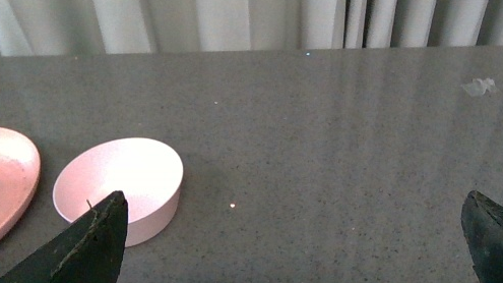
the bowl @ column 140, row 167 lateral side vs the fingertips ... left
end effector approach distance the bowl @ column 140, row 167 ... 27 cm
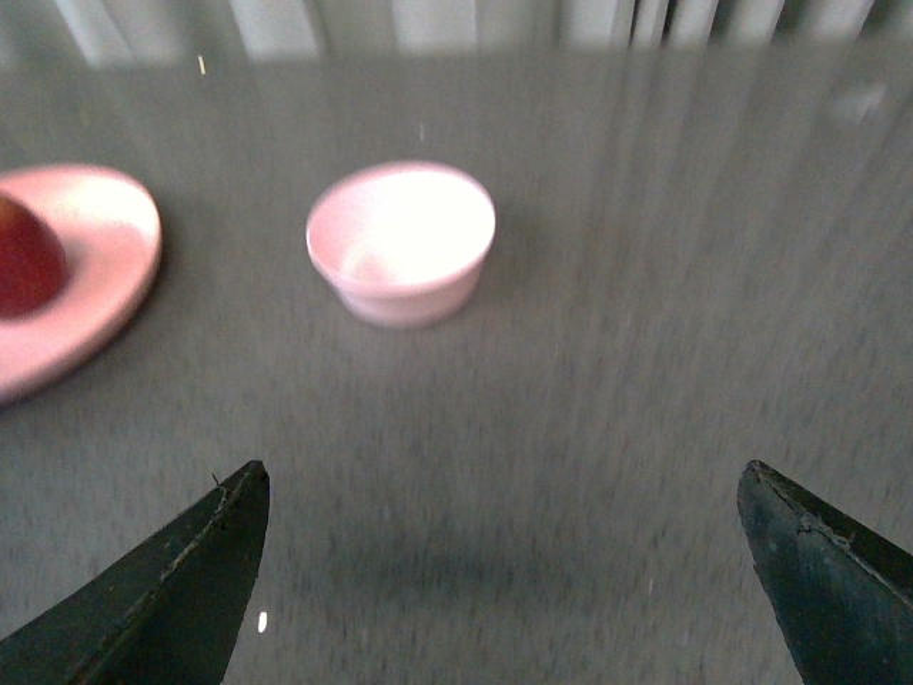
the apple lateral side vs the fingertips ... left
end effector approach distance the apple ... 27 cm
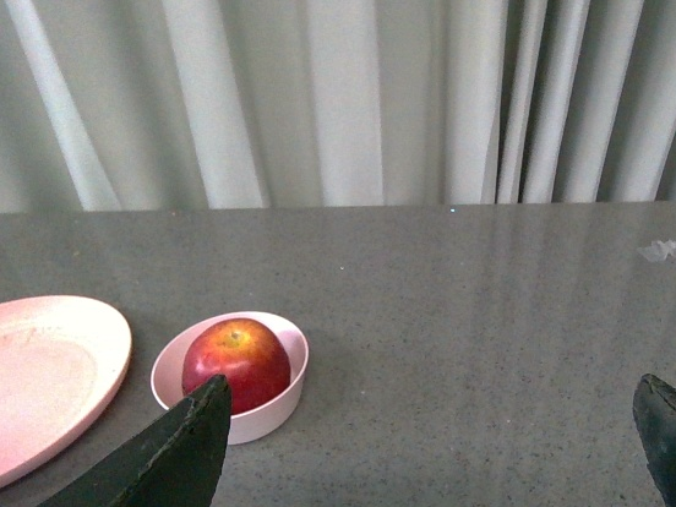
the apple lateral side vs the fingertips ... left
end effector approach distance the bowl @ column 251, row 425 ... 18 cm
